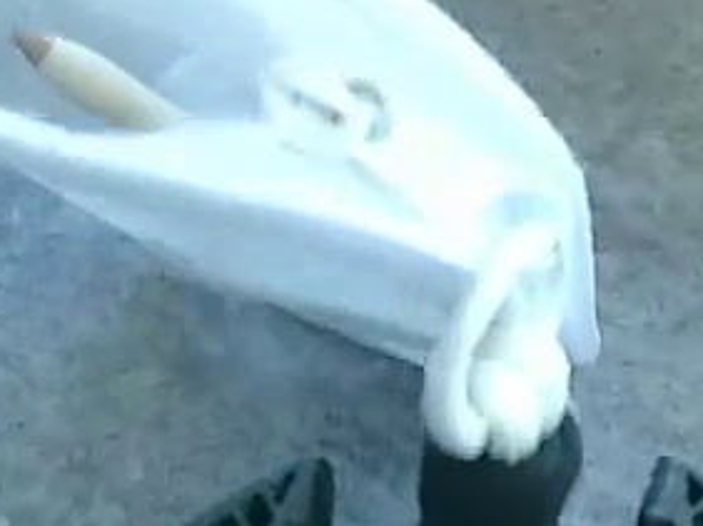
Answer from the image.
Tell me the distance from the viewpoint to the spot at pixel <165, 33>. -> 12.5 cm or so.
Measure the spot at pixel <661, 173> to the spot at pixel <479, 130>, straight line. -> It's about 27.5 cm.
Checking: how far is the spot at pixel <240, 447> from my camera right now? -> It's roughly 27.8 cm from the lens.
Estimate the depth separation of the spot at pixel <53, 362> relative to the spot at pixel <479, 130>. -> About 19.1 cm further away.
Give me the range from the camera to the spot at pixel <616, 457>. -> The spot at pixel <616, 457> sits about 27.6 cm away.
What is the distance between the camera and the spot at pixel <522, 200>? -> Estimated at 10.8 cm.
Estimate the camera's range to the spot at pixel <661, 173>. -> Around 36.9 cm.
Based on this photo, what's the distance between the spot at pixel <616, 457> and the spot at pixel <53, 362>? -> About 14.8 cm.
